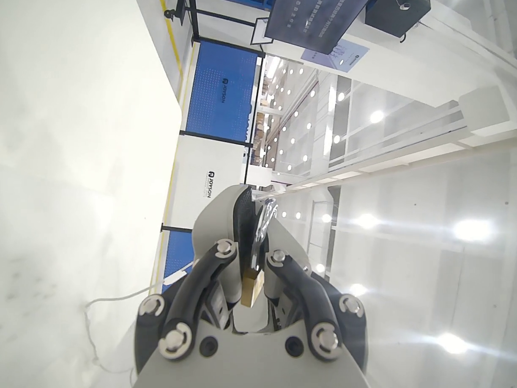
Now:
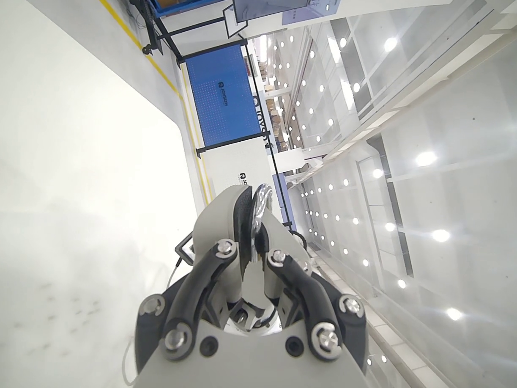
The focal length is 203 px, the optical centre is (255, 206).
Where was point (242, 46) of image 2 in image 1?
[259, 57]
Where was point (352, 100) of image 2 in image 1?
[329, 148]
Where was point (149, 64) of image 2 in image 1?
[164, 27]
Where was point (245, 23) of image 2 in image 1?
[270, 40]
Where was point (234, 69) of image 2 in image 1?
[243, 72]
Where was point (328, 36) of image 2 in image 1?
[331, 85]
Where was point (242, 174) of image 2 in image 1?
[211, 173]
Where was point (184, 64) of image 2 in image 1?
[198, 44]
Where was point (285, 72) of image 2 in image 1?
[284, 96]
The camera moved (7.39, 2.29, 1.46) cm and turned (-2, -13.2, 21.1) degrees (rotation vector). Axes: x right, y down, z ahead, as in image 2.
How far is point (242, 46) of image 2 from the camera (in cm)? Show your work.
Match in image 1: (259, 57)
Lens distortion: too large to triangulate
Depth ≈ 306.5 cm
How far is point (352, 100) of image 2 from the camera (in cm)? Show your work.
Match in image 1: (329, 148)
Lens distortion: small
Corrected for the turn = (329, 148) rotated by (2, 13.2, -21.1) degrees = (356, 99)
Shift in x = 356 - 352 = 4 px, too small to triangulate
Depth ≈ 562.1 cm
